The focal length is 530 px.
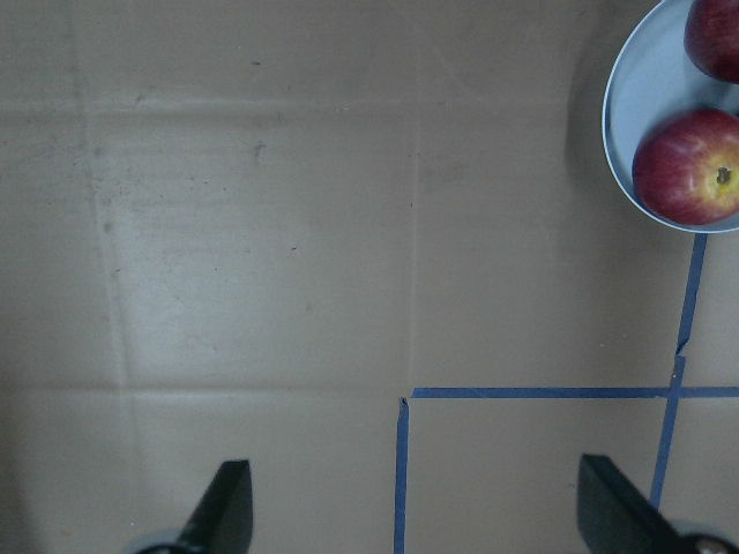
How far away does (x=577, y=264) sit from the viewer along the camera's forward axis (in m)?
0.43

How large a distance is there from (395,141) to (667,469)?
1.263ft

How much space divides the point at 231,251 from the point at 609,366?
33.2 cm

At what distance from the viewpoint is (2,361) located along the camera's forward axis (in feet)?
1.49

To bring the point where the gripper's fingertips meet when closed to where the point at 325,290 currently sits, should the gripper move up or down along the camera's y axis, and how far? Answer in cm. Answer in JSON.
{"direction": "up", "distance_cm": 4.6}

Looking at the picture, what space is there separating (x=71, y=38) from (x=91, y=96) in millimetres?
41

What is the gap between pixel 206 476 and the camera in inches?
19.11

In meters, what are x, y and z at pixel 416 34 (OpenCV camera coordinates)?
(0.029, -0.173, 0.385)

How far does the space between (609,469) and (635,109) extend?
0.34 m

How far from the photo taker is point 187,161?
1.341 feet

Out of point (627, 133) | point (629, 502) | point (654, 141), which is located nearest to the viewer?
point (629, 502)

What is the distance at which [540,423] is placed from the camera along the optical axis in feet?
1.55

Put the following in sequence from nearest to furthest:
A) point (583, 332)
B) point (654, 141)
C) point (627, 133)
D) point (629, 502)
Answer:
1. point (629, 502)
2. point (654, 141)
3. point (627, 133)
4. point (583, 332)

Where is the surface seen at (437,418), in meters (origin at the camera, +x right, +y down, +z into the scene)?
(0.053, 0.128, 0.470)

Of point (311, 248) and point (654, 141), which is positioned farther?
point (311, 248)

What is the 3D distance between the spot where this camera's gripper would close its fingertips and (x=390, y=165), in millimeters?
289

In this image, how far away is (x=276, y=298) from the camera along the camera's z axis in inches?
17.29

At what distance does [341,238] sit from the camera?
0.43 m

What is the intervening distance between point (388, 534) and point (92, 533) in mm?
280

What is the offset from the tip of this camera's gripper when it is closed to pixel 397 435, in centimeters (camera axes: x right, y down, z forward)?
(0.8, 8.4, 31.5)

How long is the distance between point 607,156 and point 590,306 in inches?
4.92

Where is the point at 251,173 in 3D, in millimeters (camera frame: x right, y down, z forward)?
(-97, -77, 412)

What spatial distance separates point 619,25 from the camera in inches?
15.12

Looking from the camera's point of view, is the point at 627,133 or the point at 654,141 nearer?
the point at 654,141

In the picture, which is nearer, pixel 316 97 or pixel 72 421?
pixel 316 97

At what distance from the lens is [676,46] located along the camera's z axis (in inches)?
15.03

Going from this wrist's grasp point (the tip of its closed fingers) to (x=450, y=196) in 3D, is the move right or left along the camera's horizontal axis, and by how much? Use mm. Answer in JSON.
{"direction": "right", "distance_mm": 47}
